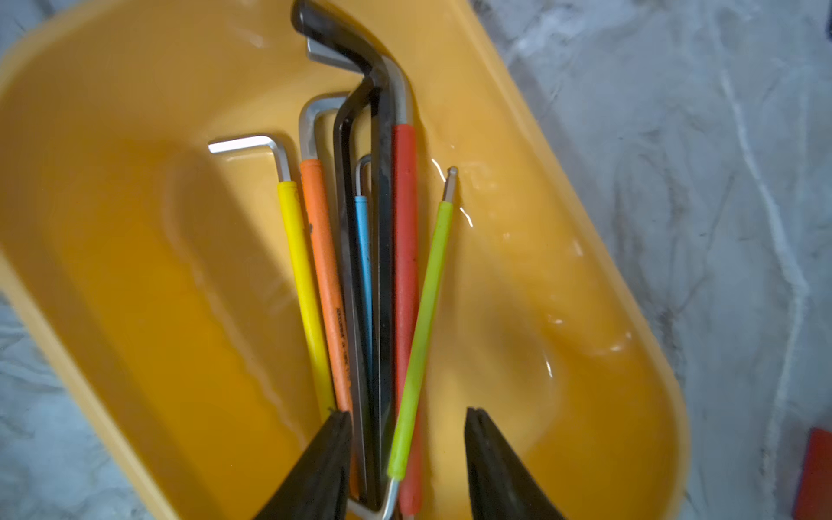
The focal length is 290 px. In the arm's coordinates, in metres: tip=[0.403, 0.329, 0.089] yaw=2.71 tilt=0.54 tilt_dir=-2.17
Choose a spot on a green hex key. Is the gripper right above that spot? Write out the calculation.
Green hex key: at (424, 325)
Where the gripper would land: (402, 381)
Error right in the image: about 0.011 m
Error up in the image: about 0.025 m
Image right, in the arm's axes = (cos(yaw), sin(yaw)) = (cos(2.71), sin(2.71)) = (-0.908, 0.418)
Image up, in the arm's axes = (-sin(yaw), cos(yaw)) = (-0.418, -0.908)
Move = error right * image right + error up * image up = 0.011 * (-0.908, 0.418) + 0.025 * (-0.418, -0.908) = (-0.020, -0.018) m
New position = tip + move = (0.403, 0.329) + (-0.020, -0.018) = (0.383, 0.311) m
Length of the move = sqrt((-0.020)^2 + (-0.018)^2) = 0.027 m
Lined up (within 0.02 m)? 0.027 >= 0.02, so no
